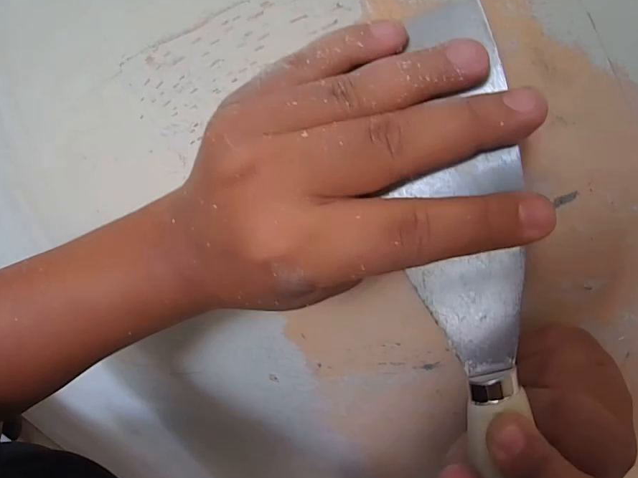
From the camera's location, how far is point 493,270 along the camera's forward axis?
13.5 centimetres

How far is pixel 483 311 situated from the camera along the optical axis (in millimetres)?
137

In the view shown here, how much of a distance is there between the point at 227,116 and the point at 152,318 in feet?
0.329

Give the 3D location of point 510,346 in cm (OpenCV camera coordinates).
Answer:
(6.4, 3.4, 13.4)

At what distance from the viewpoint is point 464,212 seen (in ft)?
0.406

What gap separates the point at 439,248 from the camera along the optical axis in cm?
12.6

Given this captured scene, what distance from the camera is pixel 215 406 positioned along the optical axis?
0.413m

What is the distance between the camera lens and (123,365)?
1.382ft

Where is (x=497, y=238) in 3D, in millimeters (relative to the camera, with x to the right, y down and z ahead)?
(53, 0, 123)

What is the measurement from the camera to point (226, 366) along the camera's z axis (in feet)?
1.131

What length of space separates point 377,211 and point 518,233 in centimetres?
4.3

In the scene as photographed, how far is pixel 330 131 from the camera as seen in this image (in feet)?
0.425

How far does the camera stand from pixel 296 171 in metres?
0.129

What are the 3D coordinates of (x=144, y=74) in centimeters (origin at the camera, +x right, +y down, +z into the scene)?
(-7.8, -7.7, 18.3)

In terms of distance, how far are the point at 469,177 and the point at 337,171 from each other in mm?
45

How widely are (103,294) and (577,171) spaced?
0.702ft
